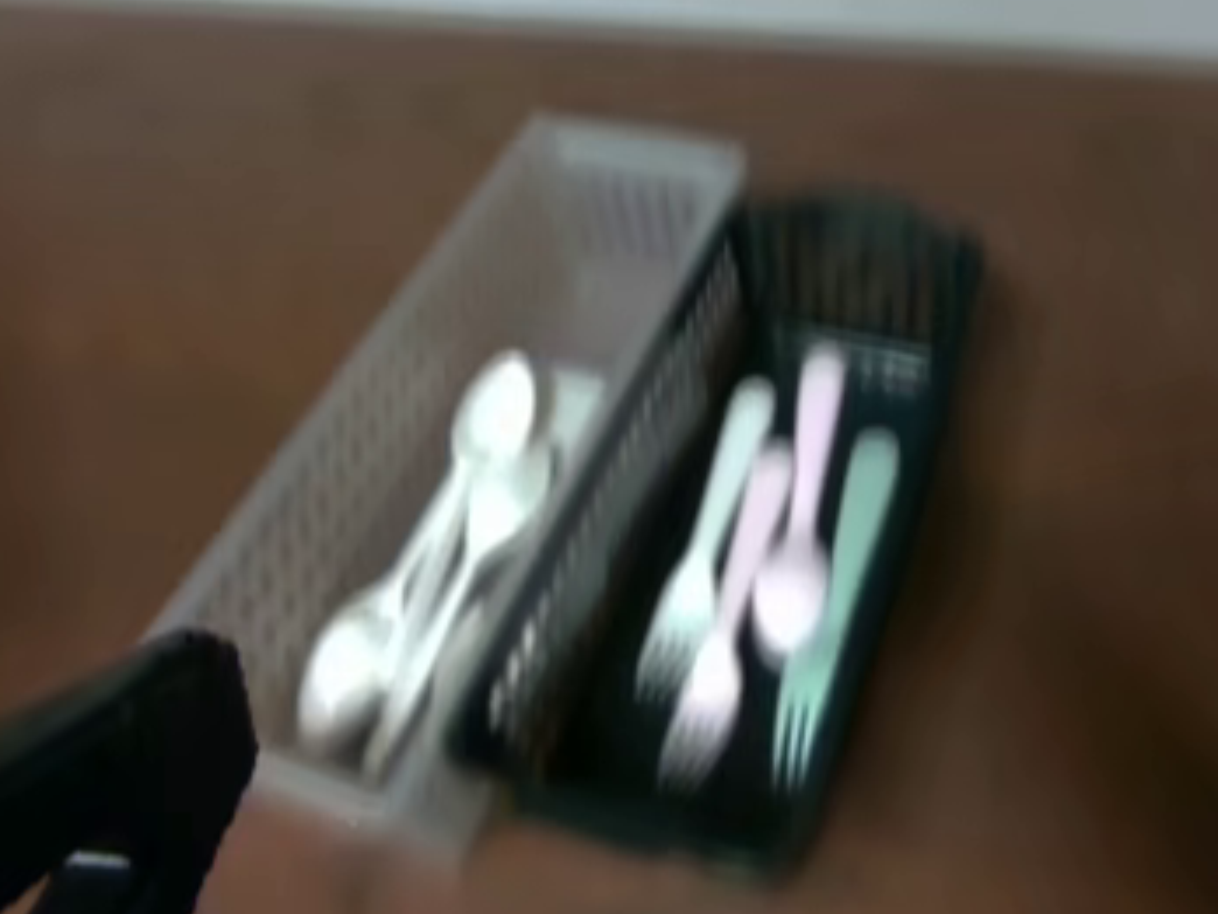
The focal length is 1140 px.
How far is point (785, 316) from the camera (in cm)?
58.3
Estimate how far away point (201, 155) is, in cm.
75.4
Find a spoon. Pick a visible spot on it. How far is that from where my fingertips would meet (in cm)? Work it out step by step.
Where the fingertips would meet: at (767, 734), depth ≈ 9.5 cm
Spoon: at (495, 421), depth ≈ 54.7 cm
Ahead = object depth − fingertip depth = 54.7 − 9.5 = 45.2 cm
Right of the fingertips ≈ -13.2 cm
Down from the fingertips ≈ 1.5 cm
Straight-line distance = √(ahead² + right² + down²) = √(45.2² + (-13.2)² + 1.5²) = 47.1 cm
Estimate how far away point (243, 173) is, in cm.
73.7
